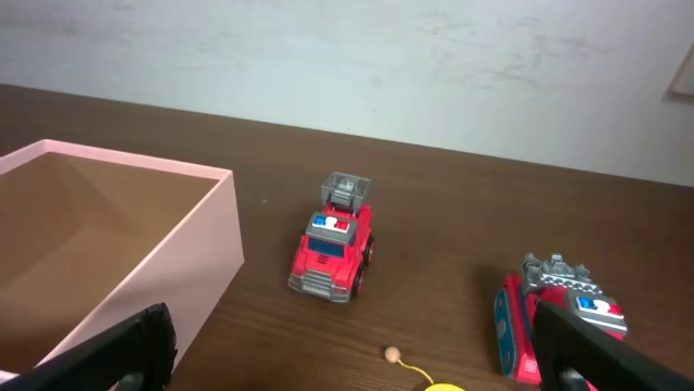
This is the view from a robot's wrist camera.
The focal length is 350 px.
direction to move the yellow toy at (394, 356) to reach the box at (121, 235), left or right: left
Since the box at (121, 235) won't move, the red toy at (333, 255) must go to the left in the image to meet it.
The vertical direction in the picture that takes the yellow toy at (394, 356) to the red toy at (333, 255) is up.
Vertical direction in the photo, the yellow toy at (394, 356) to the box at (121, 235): up.
